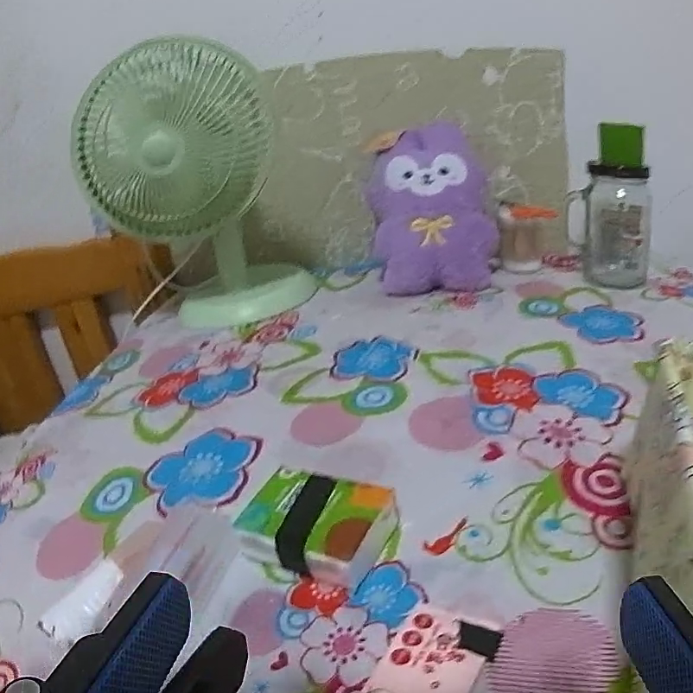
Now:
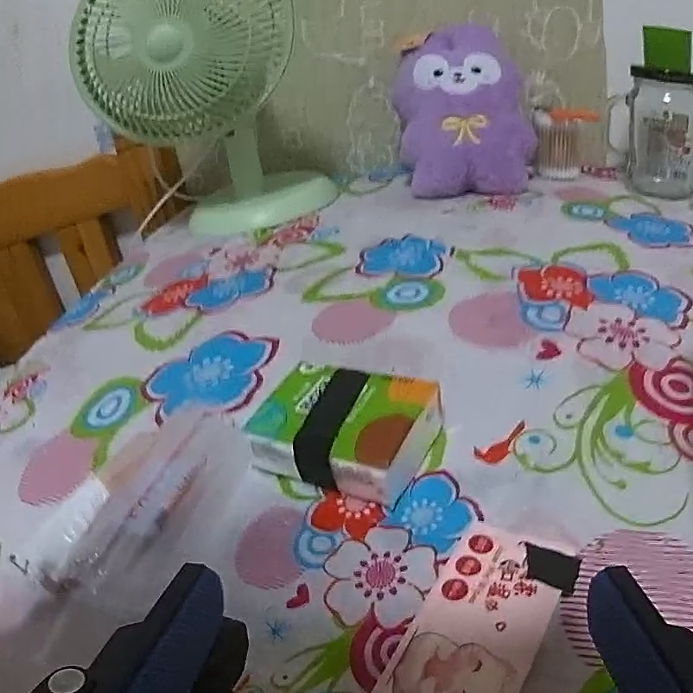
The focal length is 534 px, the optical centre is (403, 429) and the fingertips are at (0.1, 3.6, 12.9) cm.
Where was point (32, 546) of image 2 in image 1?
[55, 615]
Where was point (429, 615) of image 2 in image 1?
[380, 676]
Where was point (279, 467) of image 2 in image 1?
[263, 556]
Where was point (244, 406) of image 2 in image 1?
[233, 500]
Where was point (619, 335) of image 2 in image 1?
[557, 435]
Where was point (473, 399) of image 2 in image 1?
[424, 498]
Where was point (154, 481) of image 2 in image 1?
[161, 566]
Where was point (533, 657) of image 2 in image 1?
out of view
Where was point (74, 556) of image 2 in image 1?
[95, 625]
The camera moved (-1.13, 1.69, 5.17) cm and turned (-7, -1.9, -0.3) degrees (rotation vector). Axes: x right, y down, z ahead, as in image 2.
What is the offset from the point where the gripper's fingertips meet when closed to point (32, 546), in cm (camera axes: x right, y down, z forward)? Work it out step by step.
In image 1: (55, 615)
Lens distortion: too large to triangulate
Depth: about 18.6 cm
Right of the camera: about -16.1 cm
Down from the camera: about 5.1 cm
Offset = (right, down, depth) - fingertips = (-16.1, 5.1, 18.6) - (0.1, 3.6, 12.9) = (-16.2, 1.5, 5.7) cm
Is that point where the fingertips would close? no
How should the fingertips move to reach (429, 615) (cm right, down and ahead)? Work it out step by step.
In image 1: (380, 676)
Lens distortion: too large to triangulate
Depth: about 16.2 cm
Right of the camera: about 0.8 cm
Down from the camera: about 5.9 cm
Offset = (right, down, depth) - fingertips = (0.8, 5.9, 16.2) - (0.1, 3.6, 12.9) = (0.7, 2.3, 3.3) cm
Is that point where the fingertips would close? no
